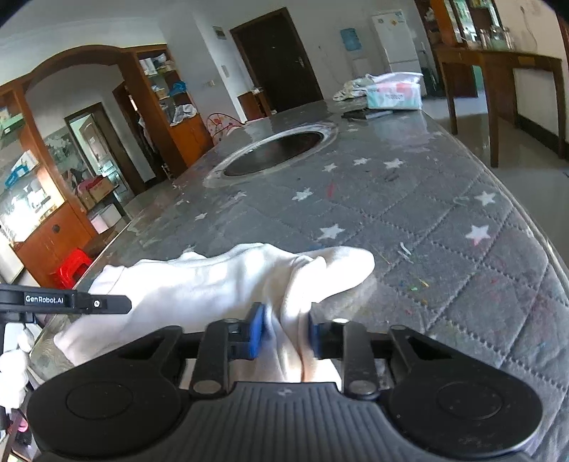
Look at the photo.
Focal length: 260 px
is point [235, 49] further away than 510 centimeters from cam no
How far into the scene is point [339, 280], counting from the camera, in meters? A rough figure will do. Point [339, 280] sits about 0.16 meters away.
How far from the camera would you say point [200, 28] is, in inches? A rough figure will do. Roughly 108 inches.
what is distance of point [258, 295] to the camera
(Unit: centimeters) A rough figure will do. About 17 centimeters.
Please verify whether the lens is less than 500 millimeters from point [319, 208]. yes
